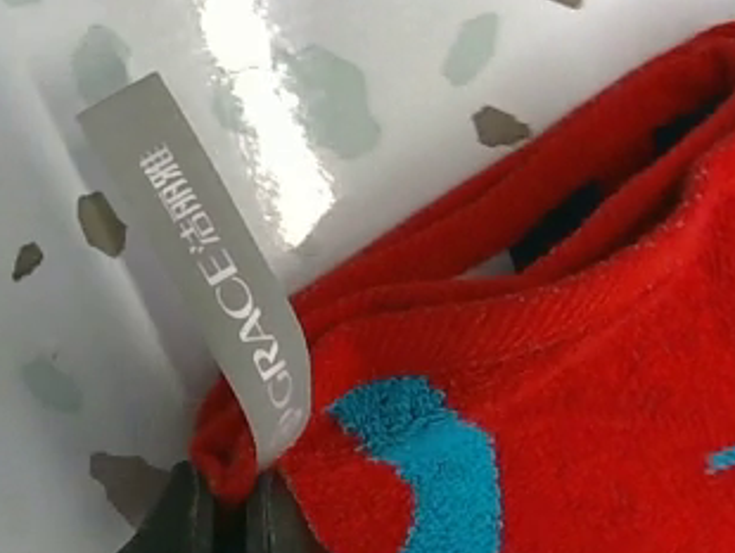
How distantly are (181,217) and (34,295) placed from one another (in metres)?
0.034

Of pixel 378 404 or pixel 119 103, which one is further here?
pixel 378 404

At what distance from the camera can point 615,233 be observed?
0.491 feet

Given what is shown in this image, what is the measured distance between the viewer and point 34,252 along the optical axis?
0.443 feet

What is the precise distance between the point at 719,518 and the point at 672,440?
22 mm

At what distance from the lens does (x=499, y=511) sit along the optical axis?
163mm

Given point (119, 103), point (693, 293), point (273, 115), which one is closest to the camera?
point (119, 103)

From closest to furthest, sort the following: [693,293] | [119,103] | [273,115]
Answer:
[119,103] → [273,115] → [693,293]

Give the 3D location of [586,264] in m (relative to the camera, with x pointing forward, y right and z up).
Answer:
(0.148, 0.033, 0.001)

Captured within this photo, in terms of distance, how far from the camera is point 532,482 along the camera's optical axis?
164 mm

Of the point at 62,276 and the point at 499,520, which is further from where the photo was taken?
the point at 499,520

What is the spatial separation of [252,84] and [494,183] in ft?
0.140

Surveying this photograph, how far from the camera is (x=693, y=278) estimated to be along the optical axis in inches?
6.38

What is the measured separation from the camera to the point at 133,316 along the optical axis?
0.144m

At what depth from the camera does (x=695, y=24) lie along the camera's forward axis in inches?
6.39

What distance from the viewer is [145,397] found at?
5.84 inches

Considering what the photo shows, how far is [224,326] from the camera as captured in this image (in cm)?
12.0

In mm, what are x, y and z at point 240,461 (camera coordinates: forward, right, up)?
(130, -18, -26)

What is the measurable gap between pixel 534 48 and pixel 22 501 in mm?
110

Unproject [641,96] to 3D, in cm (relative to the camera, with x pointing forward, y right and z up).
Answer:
(15.8, 4.2, 2.8)

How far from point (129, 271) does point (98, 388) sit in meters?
0.020

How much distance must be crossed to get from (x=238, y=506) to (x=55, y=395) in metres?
0.038
